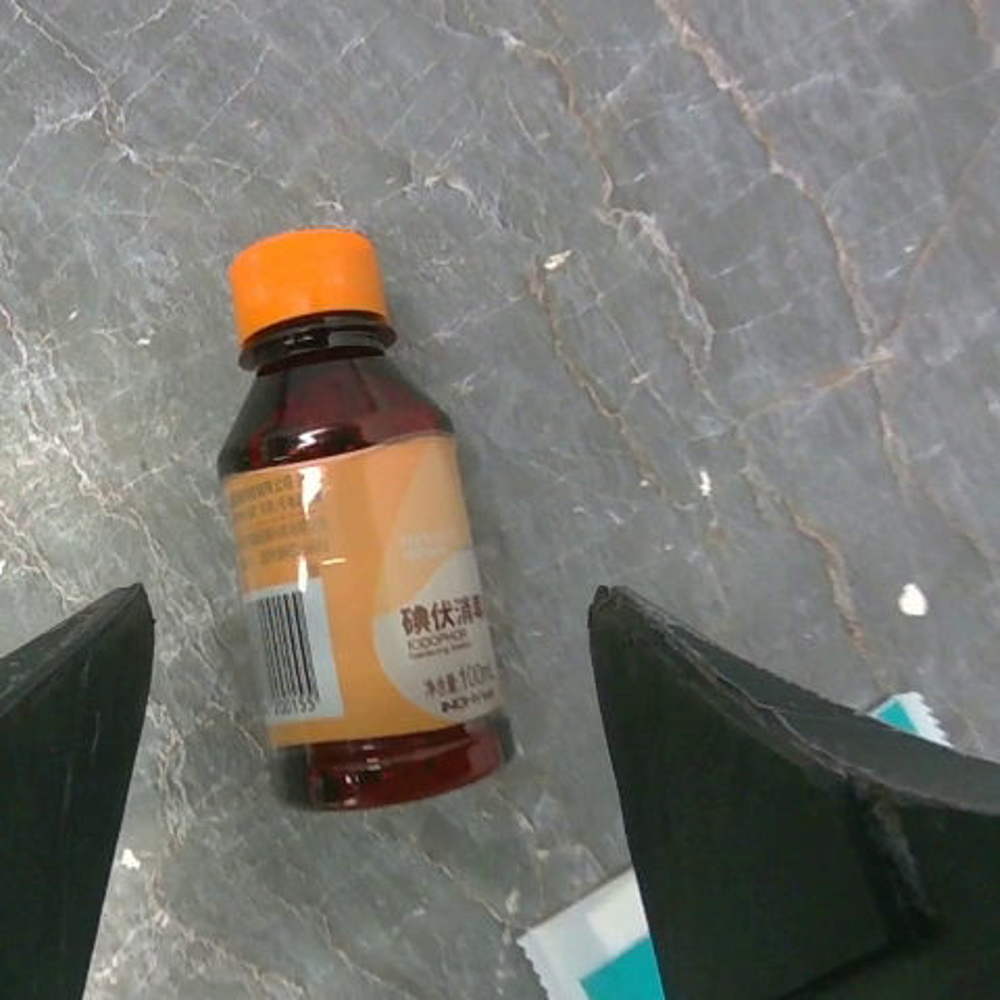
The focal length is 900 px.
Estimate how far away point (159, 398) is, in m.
0.19
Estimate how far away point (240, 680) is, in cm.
18.5
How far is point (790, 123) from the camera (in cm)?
21.2
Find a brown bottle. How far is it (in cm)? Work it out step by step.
Pixel: (336, 459)
Opposite edges: (297, 231), (401, 801)
Size in pixels = √((401 - 297)² + (801 - 231)²) = 579 px
Real size ≈ 9.9 cm
Distance = focal length · real size / size in pixels = 900 · 9.9 / 579 = 15.4 cm
